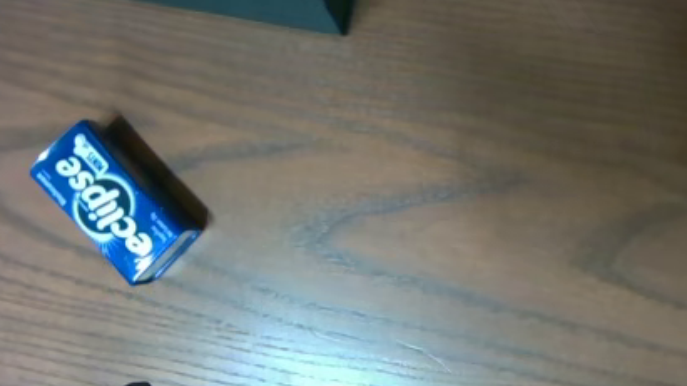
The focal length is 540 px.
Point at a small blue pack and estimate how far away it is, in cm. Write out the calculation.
Pixel: (142, 229)
Edge pixels: (54, 143), (172, 261)
Span in the image = sqrt((172 - 54)^2 + (261 - 143)^2) = 167 px
Physical span: about 7.9 cm
Distance = focal length * physical span / span in the image = 540 * 7.9 / 167 = 25.5 cm
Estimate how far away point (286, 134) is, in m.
0.27
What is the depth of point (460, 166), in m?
0.27
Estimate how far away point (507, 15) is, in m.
0.27
